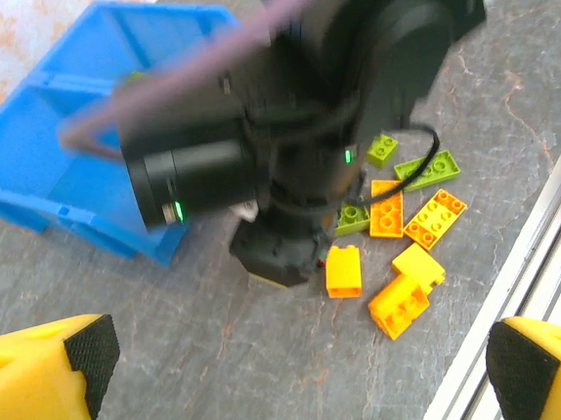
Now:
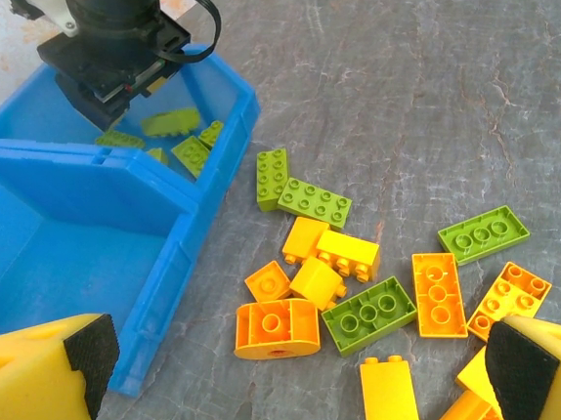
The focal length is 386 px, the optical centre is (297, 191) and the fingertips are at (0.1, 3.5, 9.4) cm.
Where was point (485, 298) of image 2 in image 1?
[419, 212]
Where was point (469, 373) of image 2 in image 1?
[401, 260]
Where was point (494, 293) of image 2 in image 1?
[425, 209]
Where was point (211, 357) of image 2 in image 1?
[220, 247]
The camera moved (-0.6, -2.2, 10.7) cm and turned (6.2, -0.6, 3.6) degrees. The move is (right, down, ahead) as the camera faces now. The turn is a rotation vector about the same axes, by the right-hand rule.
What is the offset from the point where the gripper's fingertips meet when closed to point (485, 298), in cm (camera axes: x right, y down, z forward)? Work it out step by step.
Same point in image 1: (419, 212)
Lens distortion: small
Without the rotation = (419, 212) rotated by (-6.2, 0.6, -3.6) degrees = (427, 246)
Disparity in x = 427 - 485 = -58 px
Pixels from centre = 427 - 297 = 130 px
Depth = (focal length × move right - pixels from centre × move ahead) / disparity = (386 × (-0.6) - 130 × 10.7) / (-58) = (-231.6 - 1391) / (-58) = -1622.6 / (-58) = 28.0 cm
Right of the camera = (x - centre x) × depth / focal length = (485 - 297) × 28.0 / 386 = 13.6 cm
Down from the camera = (y - centre y) × depth / focal length = (298 - 191) × 28.0 / 386 = 7.8 cm
Offset = (right, down, depth) - fingertips = (13.6, 7.8, 28.0) - (0.1, 3.5, 9.4) = (13.5, 4.3, 18.6) cm
Between the fingers? no
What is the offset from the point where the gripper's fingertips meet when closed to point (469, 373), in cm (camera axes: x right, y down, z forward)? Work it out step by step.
Same point in image 1: (401, 260)
Lens distortion: small
Without the rotation = (401, 260) rotated by (-6.2, 0.6, -3.6) degrees = (414, 297)
Disparity in y = 297 - 373 = -76 px
Pixels from centre = 297 - 191 = 106 px
Depth = (focal length × move down - pixels from centre × move ahead) / disparity = (386 × (-2.2) - 106 × 10.7) / (-76) = (-849.2 - 1134.2) / (-76) = -1983.4 / (-76) = 26.1 cm
Right of the camera ≈ 11.8 cm
Down from the camera ≈ 12.5 cm
Offset = (right, down, depth) - fingertips = (11.8, 12.5, 26.1) - (0.1, 3.5, 9.4) = (11.7, 9.0, 16.7) cm
Between the fingers? no
